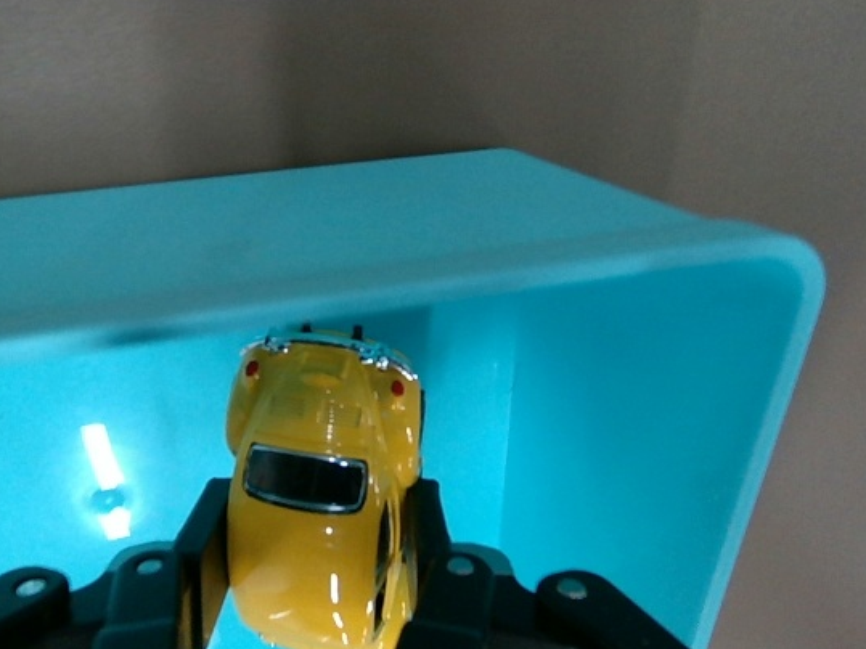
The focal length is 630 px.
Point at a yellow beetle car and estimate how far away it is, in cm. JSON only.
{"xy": [320, 505], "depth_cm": 13.2}
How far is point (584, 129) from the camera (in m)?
0.199
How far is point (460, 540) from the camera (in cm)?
26.4
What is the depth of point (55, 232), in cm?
13.6
